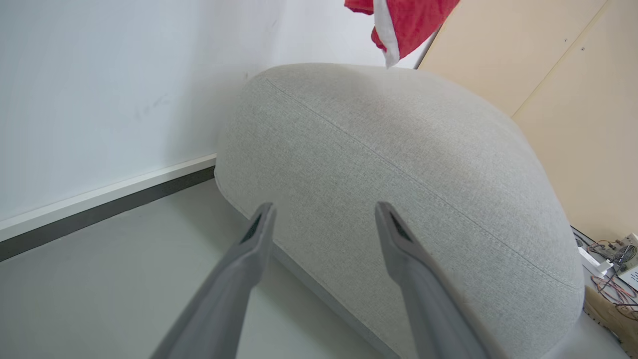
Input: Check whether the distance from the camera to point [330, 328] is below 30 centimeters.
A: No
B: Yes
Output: A
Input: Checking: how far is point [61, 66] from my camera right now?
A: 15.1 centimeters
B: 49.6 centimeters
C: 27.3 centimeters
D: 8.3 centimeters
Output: C
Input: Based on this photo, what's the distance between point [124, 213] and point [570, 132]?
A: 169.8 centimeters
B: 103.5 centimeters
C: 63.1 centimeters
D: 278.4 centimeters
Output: A
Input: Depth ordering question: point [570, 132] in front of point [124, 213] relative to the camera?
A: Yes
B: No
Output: B
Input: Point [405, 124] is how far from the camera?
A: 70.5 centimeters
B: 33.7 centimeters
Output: B
